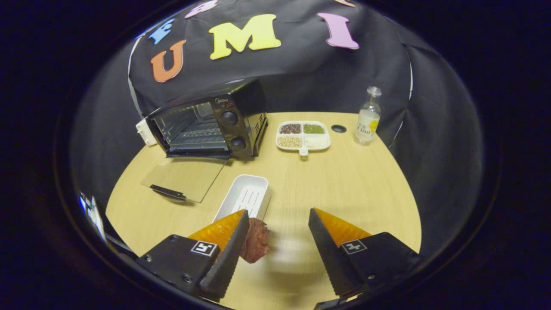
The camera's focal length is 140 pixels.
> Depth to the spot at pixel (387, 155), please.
32.1 cm
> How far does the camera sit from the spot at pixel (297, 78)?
54.8 cm
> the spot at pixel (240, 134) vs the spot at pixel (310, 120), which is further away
the spot at pixel (310, 120)
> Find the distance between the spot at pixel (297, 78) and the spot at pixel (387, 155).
53.2 cm
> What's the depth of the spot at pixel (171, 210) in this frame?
23.9 cm
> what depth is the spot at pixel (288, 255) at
16.3 cm
